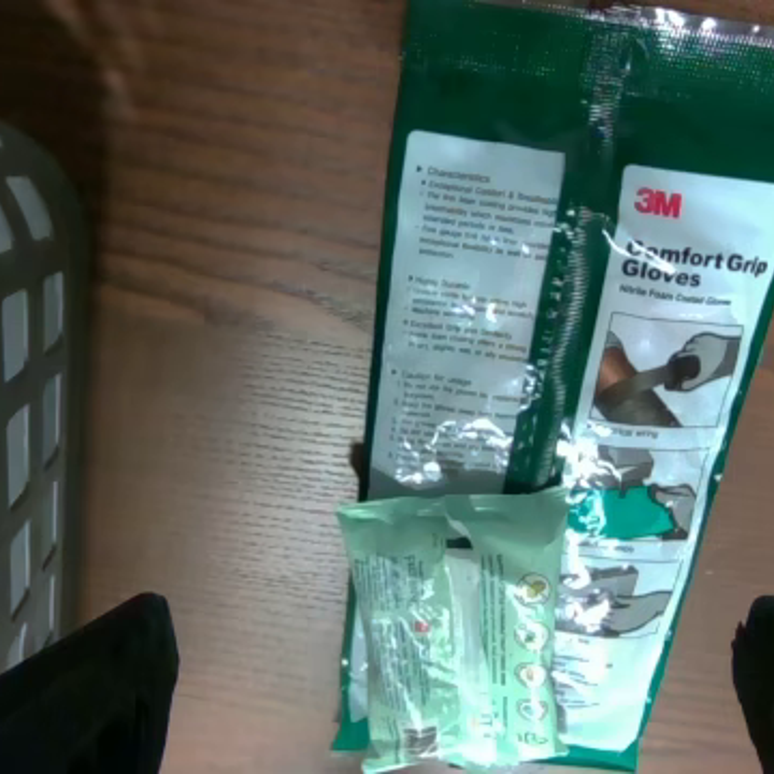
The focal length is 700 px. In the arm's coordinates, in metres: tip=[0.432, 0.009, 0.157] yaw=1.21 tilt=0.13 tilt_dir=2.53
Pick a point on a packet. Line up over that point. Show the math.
Packet: at (613, 132)
Going straight down, the gripper lands at: (433, 338)
Error right in the picture ≈ 0.058 m
Error up in the picture ≈ 0.068 m
Picture right, in the arm's axes = (cos(yaw), sin(yaw)) = (cos(1.21), sin(1.21)) = (0.353, 0.936)
Picture up, in the arm's axes = (-sin(yaw), cos(yaw)) = (-0.936, 0.353)
Move = error right × picture right + error up × picture up = 0.058 × (0.353, 0.936) + 0.068 × (-0.936, 0.353) = (-0.043, 0.078) m
Goal = tip + move = (0.432, 0.009) + (-0.043, 0.078) = (0.389, 0.087) m
Length of the move = √((-0.043)² + 0.078²) = 0.089 m
Lined up to begin with (within 0.02 m)? 0.089 ≥ 0.02, so no
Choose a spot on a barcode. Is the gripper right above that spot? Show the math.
Barcode: at (418, 738)
Going straight down, the gripper lands at: (433, 338)
Error right in the picture ≈ -0.006 m
Error up in the picture ≈ -0.158 m
Picture right, in the arm's axes = (cos(yaw), sin(yaw)) = (cos(1.21), sin(1.21)) = (0.353, 0.936)
Picture up, in the arm's axes = (-sin(yaw), cos(yaw)) = (-0.936, 0.353)
Move = error right × picture right + error up × picture up = -0.006 × (0.353, 0.936) + (-0.158) × (-0.936, 0.353) = (0.146, -0.061) m
Goal = tip + move = (0.432, 0.009) + (0.146, -0.061) = (0.578, -0.052) m
Length of the move = √(0.146² + (-0.061)²) = 0.158 m
Lined up (within 0.02 m)? 0.158 ≥ 0.02, so no
